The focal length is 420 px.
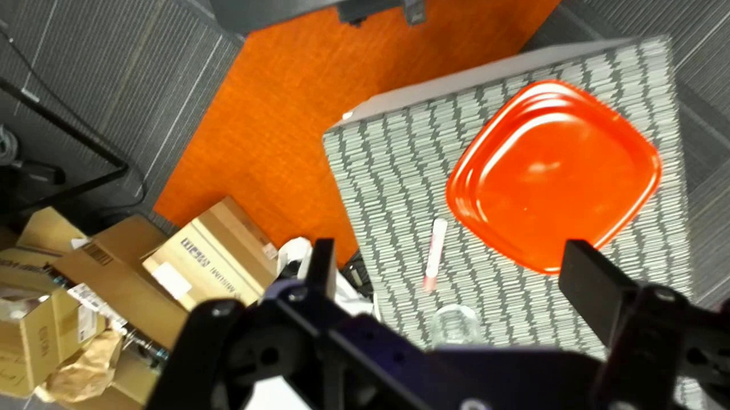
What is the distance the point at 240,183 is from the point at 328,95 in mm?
394

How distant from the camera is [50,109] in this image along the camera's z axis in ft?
4.259

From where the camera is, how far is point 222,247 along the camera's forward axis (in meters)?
1.160

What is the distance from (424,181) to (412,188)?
0.065 feet

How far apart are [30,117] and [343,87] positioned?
100.2cm

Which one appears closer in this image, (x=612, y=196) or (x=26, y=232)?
(x=612, y=196)

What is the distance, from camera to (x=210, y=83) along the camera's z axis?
1.202 meters

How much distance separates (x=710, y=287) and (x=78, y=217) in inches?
81.72

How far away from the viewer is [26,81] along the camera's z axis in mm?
1277

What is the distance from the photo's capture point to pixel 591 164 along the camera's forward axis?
1.917 feet

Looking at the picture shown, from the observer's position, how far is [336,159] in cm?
62.4

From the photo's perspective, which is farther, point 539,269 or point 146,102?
point 146,102

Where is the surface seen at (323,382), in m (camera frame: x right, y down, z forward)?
(-0.011, 0.043, 0.100)

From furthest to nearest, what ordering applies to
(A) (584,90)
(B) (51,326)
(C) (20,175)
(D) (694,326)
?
(C) (20,175) > (B) (51,326) > (A) (584,90) > (D) (694,326)

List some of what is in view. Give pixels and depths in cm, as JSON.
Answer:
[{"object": "cup", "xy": [455, 326], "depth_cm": 68.2}]

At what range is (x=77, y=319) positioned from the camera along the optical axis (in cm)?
111.4

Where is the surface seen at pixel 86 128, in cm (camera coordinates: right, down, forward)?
(-87.9, -24.0, 131.0)

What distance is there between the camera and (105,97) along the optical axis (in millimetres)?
1263
